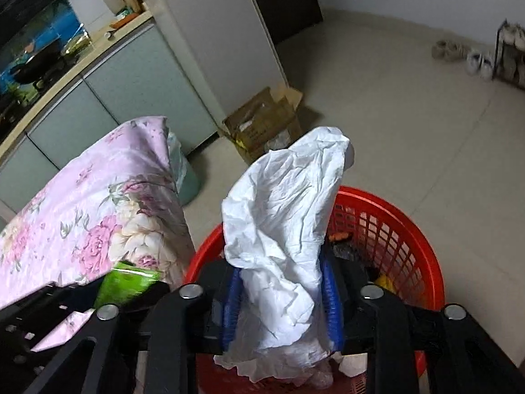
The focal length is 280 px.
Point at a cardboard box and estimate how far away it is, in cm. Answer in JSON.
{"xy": [262, 125], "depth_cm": 105.2}
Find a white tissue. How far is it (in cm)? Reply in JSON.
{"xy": [278, 209], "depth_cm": 11.1}
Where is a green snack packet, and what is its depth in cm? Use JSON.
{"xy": [126, 281], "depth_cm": 14.5}
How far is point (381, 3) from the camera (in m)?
1.639
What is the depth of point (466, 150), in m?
0.938
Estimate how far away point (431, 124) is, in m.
1.081
